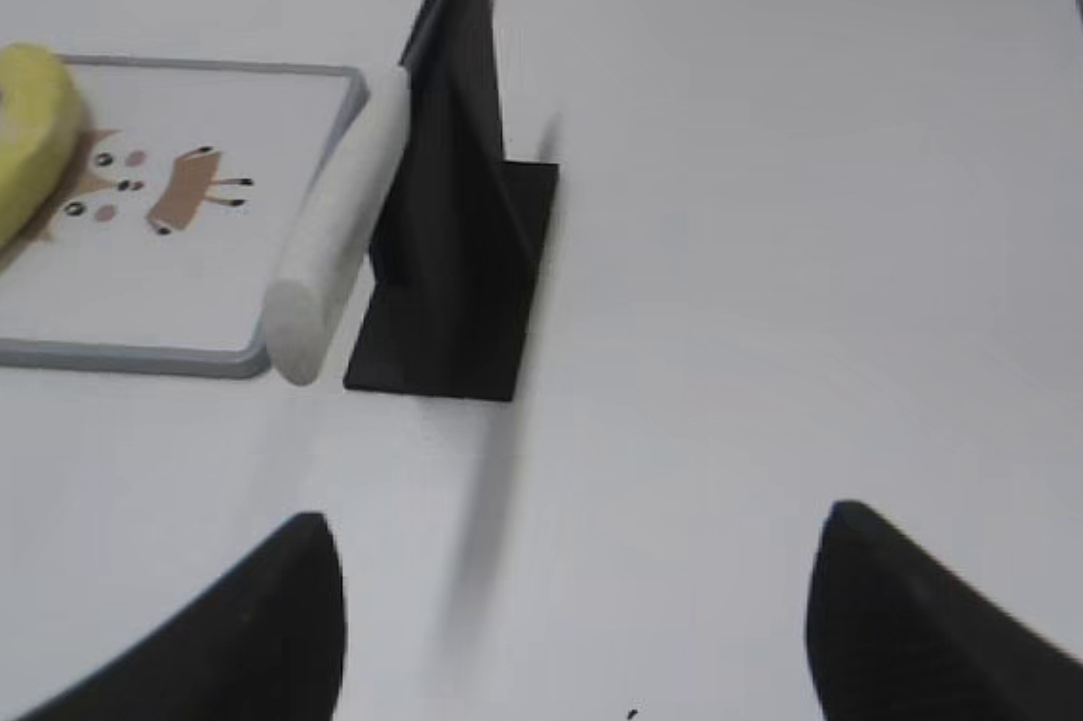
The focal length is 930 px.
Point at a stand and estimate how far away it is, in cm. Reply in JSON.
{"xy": [453, 215], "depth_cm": 40.8}
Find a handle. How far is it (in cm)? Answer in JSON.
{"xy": [332, 236], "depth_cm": 28.4}
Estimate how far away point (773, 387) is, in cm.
42.9
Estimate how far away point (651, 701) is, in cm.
34.9
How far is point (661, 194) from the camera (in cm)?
50.2
